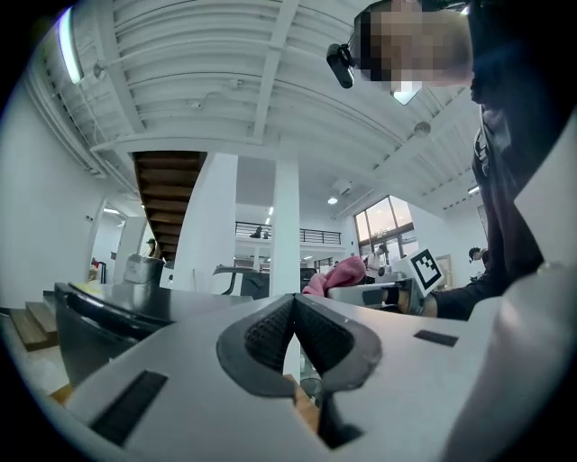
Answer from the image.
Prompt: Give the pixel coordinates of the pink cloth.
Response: (335, 275)

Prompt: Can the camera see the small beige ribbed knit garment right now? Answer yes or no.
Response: no

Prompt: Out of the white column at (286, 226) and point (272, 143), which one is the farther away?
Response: That's point (272, 143).

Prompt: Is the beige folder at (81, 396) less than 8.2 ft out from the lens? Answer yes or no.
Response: No beige folder in view, so I can't say.

